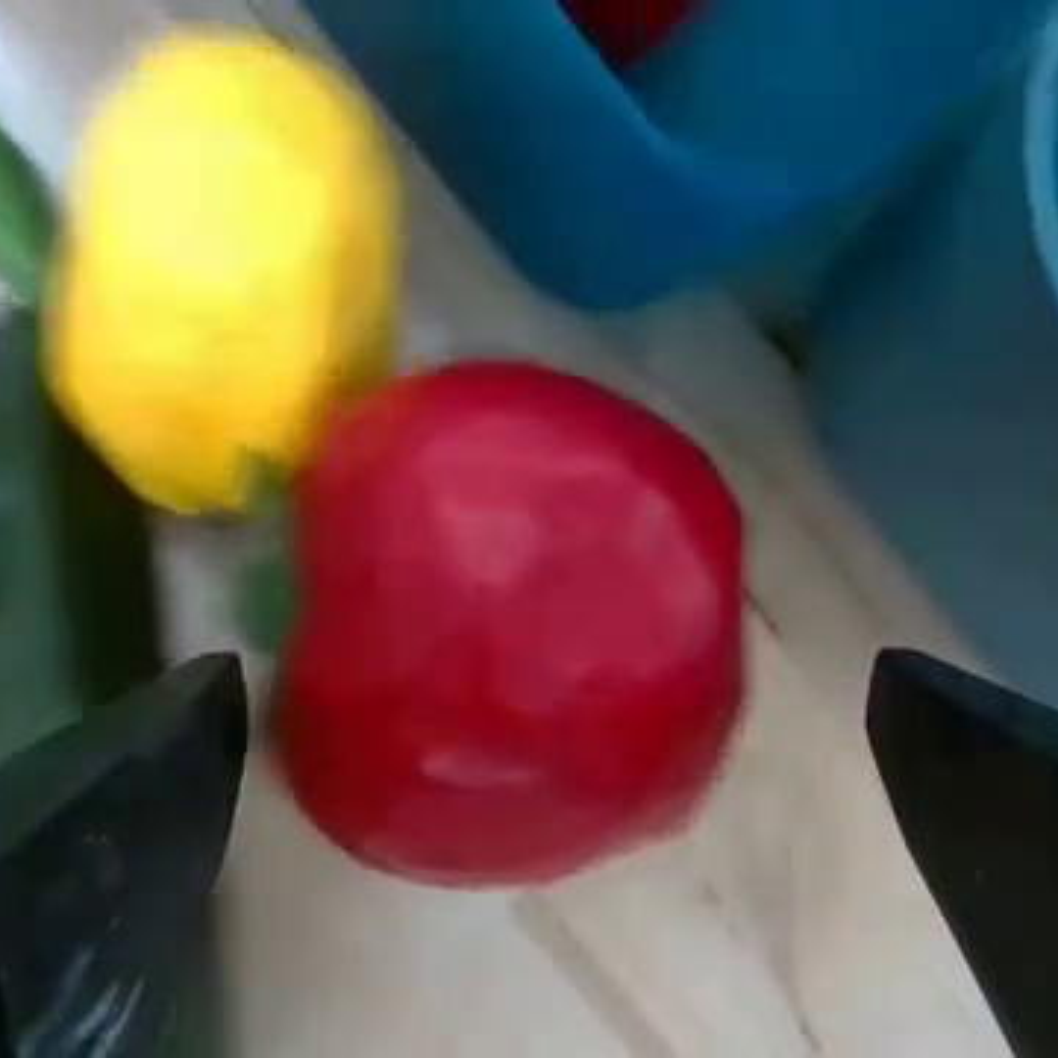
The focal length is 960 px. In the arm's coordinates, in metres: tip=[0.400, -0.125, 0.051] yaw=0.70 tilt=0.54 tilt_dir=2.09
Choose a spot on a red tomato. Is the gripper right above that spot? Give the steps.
Red tomato: at (506, 692)
Where the gripper would land: (567, 701)
Gap right in the image ≈ -0.009 m
Gap up in the image ≈ 0.001 m
Image right, in the arm's axes = (cos(yaw), sin(yaw)) = (cos(0.70), sin(0.70)) = (0.765, 0.644)
Image up, in the arm's axes = (-sin(yaw), cos(yaw)) = (-0.644, 0.765)
Move = gap right × image right + gap up × image up = -0.009 × (0.765, 0.644) + 0.001 × (-0.644, 0.765) = (-0.008, -0.005) m
Target = tip + move = (0.400, -0.125) + (-0.008, -0.005) = (0.392, -0.130) m
Distance to move = √((-0.008)² + (-0.005)²) = 0.009 m
Lined up (within 0.02 m)? 0.009 < 0.02, so yes
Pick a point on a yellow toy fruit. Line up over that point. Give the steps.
Yellow toy fruit: at (227, 289)
Where the gripper would land: (567, 701)
Gap right in the image ≈ -0.041 m
Gap up in the image ≈ 0.050 m
Image right, in the arm's axes = (cos(yaw), sin(yaw)) = (cos(0.70), sin(0.70)) = (0.765, 0.644)
Image up, in the arm's axes = (-sin(yaw), cos(yaw)) = (-0.644, 0.765)
Move = gap right × image right + gap up × image up = -0.041 × (0.765, 0.644) + 0.050 × (-0.644, 0.765) = (-0.064, 0.012) m
Target = tip + move = (0.400, -0.125) + (-0.064, 0.012) = (0.336, -0.113) m
Distance to move = √((-0.064)² + 0.012²) = 0.065 m
Lined up already (within 0.02 m)? 0.065 ≥ 0.02, so no
